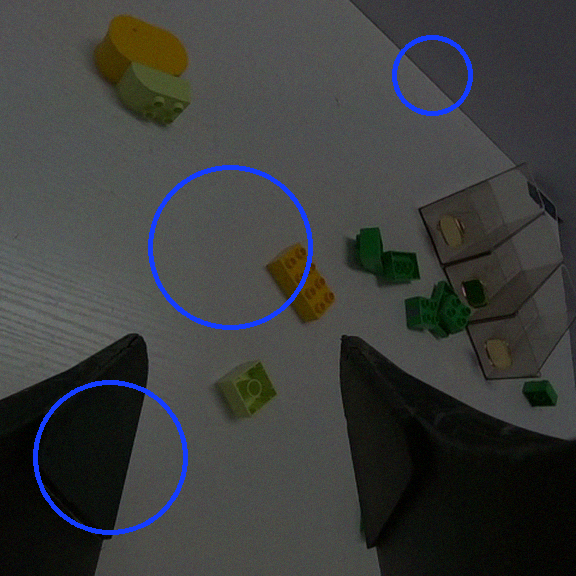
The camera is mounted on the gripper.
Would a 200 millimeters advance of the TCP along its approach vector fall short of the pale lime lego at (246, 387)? No
